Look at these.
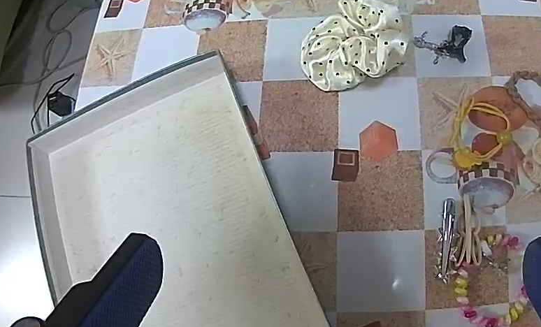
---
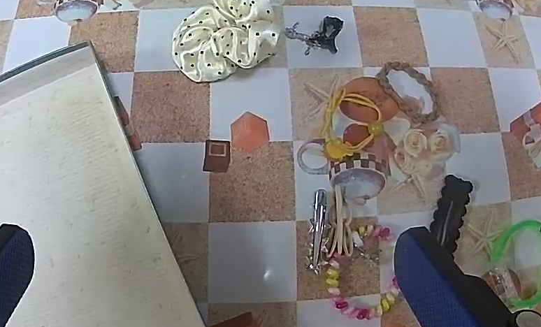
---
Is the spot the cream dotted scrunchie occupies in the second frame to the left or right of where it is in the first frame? Left.
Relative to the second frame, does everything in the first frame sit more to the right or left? Right.
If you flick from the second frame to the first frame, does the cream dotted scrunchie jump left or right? Right.
